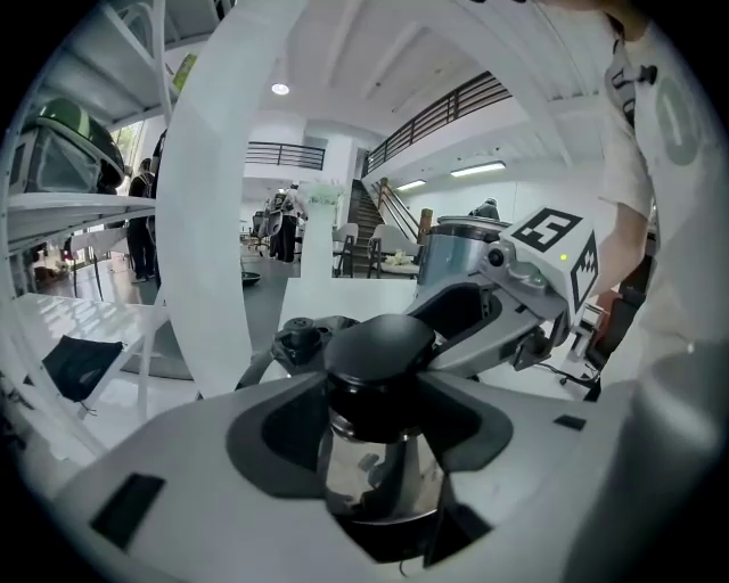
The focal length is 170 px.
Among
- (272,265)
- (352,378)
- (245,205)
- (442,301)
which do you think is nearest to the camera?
(352,378)

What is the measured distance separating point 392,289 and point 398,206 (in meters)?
3.975

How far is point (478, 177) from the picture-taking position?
113.24 inches

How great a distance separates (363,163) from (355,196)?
425.6 cm

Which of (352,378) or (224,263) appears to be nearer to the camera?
(352,378)

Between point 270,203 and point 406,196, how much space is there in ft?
13.627

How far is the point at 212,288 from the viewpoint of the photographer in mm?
428

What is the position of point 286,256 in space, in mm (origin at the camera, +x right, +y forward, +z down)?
(-1504, 2965, -611)

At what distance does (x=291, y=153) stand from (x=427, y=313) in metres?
6.692

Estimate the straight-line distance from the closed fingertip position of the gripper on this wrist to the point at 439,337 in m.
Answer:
0.110

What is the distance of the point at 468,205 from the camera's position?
3225 millimetres

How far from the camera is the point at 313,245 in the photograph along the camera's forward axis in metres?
0.459

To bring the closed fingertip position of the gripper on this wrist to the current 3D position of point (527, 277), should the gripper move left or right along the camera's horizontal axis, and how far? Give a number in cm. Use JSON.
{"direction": "right", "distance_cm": 12.8}

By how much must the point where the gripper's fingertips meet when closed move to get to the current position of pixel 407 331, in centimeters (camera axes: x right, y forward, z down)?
(2.2, 2.0, -2.1)

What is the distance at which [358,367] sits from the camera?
0.331 ft

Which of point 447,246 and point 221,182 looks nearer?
point 447,246

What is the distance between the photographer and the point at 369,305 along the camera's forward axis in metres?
0.418

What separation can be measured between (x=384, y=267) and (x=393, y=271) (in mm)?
76

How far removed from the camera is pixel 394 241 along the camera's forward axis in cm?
149.1

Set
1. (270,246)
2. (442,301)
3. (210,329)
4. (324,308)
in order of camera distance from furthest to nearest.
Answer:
(270,246) > (210,329) > (324,308) > (442,301)

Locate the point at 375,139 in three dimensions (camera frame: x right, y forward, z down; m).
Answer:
(0.251, 5.065, -5.454)

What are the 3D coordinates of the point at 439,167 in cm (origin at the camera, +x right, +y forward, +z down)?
(168.2, 343.4, -291.0)

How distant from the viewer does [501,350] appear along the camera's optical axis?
0.105 m

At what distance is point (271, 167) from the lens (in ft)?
14.302

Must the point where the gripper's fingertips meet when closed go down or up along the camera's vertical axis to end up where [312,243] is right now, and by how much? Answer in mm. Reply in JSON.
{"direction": "up", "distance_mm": 183}

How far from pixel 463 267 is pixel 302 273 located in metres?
0.408

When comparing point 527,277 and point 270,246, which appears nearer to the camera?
point 527,277
